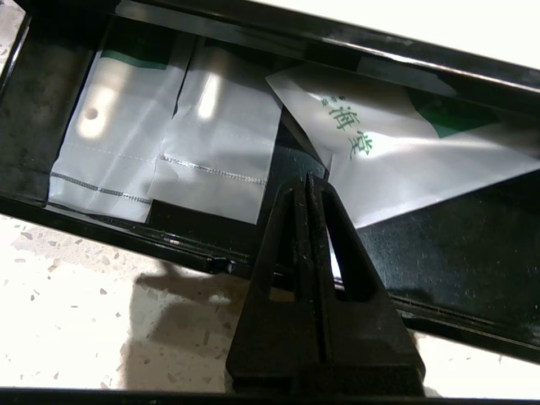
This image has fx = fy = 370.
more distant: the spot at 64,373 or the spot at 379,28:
spot at 64,373
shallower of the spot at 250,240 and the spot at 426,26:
spot at 426,26
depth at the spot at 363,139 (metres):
0.134
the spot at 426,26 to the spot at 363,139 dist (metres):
0.047
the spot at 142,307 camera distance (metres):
0.150
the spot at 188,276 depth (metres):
0.151
